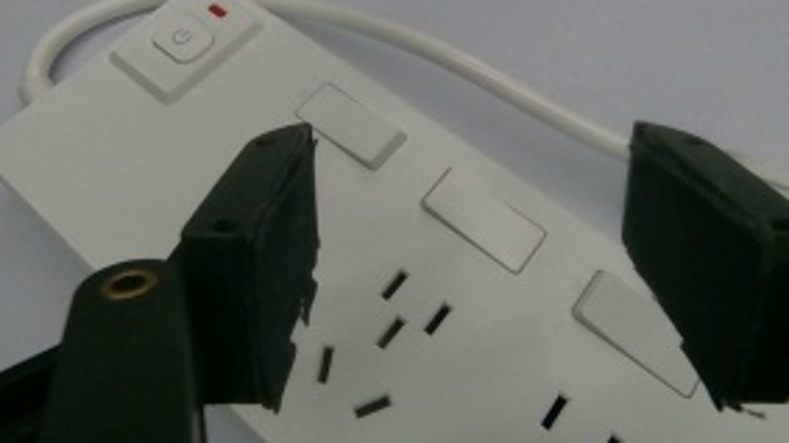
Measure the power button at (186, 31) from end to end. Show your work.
Real span ~ 1.4 cm
Edges: (165, 53), (199, 19)
Apparent span = sqrt((199 - 165)**2 + (53 - 19)**2) = 48 px
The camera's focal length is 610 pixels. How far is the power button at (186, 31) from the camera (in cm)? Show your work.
Depth = focal length * real span / apparent span = 610 * 1.4 / 48 = 17.8 cm
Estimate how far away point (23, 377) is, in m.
0.066
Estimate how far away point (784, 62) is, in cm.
20.7
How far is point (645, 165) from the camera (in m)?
0.095
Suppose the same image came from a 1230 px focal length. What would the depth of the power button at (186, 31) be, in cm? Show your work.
Depth = focal length * real span / apparent span = 1230 * 1.4 / 48 = 35.9 cm
